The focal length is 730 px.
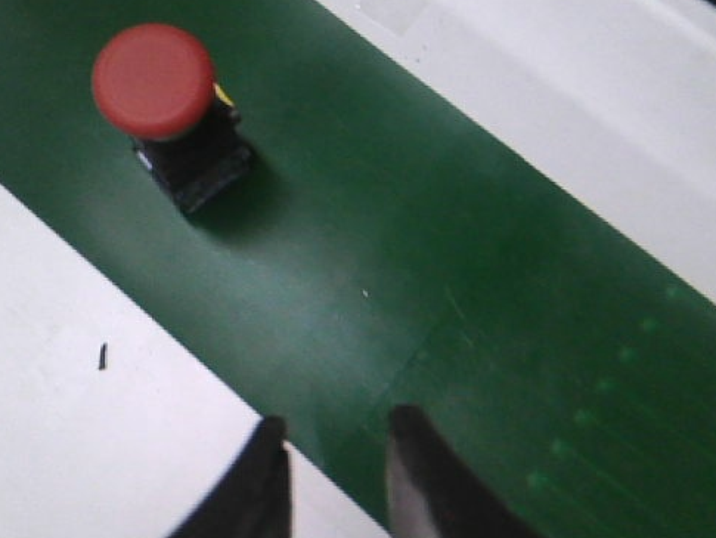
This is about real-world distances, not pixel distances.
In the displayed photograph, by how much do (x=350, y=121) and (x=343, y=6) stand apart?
0.399 ft

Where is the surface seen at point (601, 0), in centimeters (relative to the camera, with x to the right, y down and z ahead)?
(13.1, -14.5, 40.2)

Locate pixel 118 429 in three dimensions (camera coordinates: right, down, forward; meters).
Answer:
(-0.113, 0.076, 0.341)

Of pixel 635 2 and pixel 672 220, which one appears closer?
pixel 672 220

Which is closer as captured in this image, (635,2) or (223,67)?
(223,67)

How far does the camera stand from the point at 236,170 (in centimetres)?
29.1

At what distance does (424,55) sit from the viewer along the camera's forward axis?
390 millimetres

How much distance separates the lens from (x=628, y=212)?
1.210ft

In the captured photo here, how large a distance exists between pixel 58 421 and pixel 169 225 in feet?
0.397

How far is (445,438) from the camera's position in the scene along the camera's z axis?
0.903 ft

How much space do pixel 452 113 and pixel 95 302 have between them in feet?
0.639

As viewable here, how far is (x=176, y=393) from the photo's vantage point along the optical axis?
34.6 centimetres

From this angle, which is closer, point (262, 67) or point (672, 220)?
point (262, 67)

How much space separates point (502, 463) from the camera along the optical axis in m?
0.273

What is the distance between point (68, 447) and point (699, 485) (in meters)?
0.269

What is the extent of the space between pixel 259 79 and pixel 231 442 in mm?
167

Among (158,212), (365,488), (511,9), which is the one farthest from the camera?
(511,9)

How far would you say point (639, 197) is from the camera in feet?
1.218

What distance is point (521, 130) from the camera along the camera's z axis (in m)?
0.379

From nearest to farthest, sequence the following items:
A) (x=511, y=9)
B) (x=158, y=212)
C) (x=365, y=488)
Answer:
(x=365, y=488)
(x=158, y=212)
(x=511, y=9)

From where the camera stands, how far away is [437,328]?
0.285 meters

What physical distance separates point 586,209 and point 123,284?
0.617ft

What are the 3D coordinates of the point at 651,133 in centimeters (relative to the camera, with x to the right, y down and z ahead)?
(15.0, -6.9, 38.1)
